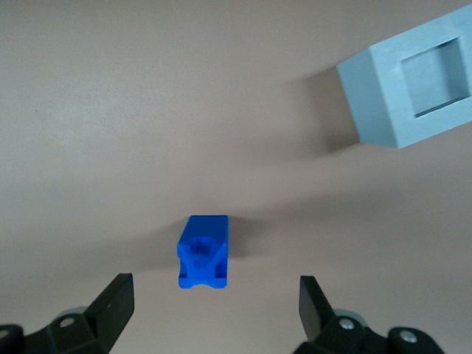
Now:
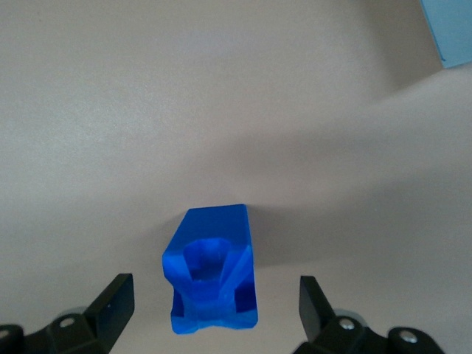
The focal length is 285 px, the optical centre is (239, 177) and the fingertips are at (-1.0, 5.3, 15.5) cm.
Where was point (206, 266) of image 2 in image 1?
[200, 252]
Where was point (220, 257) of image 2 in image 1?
[208, 248]
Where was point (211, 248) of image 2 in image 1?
[204, 243]
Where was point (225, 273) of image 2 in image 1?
[210, 257]
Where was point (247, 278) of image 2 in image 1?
[222, 260]
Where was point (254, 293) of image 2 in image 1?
[226, 269]
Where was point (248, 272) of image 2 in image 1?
[222, 257]
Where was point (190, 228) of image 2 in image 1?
[192, 228]
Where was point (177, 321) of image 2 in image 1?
[182, 280]
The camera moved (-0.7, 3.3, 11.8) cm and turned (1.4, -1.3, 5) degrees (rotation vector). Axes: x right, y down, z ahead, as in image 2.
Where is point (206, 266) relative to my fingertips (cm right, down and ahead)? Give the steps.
Match in image 1: (200, 252)
Lens distortion: small
With the camera's turn undone = (200, 252) rotated by (-1.4, 1.3, -5) degrees = (213, 262)
Parallax in x = 213 - 206 = 7 px, too small to triangulate
Estimated depth: about 14.3 cm
Right of the camera = (x - centre x) * depth / focal length = (206 - 239) * 14.3 / 285 = -1.7 cm
Down from the camera = (y - centre y) * depth / focal length = (266 - 177) * 14.3 / 285 = 4.5 cm
Offset = (right, down, depth) - fingertips = (-1.7, 4.5, 14.3) - (-1.0, 5.3, 15.5) = (-0.7, -0.8, -1.2) cm
Is that point where the fingertips would close? yes
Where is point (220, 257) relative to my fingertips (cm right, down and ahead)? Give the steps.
Match in image 1: (208, 248)
Lens distortion: small
With the camera's turn undone = (208, 248) rotated by (-1.4, 1.3, -5) degrees = (221, 257)
Parallax in x = 221 - 220 = 1 px, too small to triangulate
Estimated depth: about 14.4 cm
Right of the camera = (x - centre x) * depth / focal length = (220 - 239) * 14.4 / 285 = -1.0 cm
Down from the camera = (y - centre y) * depth / focal length = (257 - 177) * 14.4 / 285 = 4.0 cm
Offset = (right, down, depth) - fingertips = (-1.0, 4.0, 14.4) - (-1.0, 5.3, 15.5) = (0.0, -1.3, -1.1) cm
Is that point where the fingertips would close? maybe
